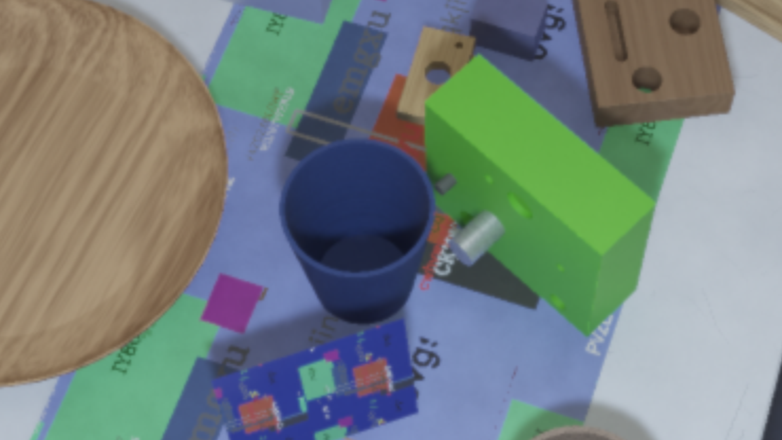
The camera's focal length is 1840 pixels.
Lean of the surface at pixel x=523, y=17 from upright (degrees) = 90
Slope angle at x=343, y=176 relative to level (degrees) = 82
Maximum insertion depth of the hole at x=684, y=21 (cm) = 2
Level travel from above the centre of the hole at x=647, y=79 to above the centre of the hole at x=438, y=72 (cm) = 13
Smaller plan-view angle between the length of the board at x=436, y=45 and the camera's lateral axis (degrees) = 74
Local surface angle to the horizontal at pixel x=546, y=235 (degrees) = 90
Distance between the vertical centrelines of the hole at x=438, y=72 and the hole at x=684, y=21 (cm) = 16
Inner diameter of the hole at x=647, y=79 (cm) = 2
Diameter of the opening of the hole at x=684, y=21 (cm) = 2
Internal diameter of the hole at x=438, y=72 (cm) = 2
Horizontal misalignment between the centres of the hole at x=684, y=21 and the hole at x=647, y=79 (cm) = 5
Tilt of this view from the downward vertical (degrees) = 27
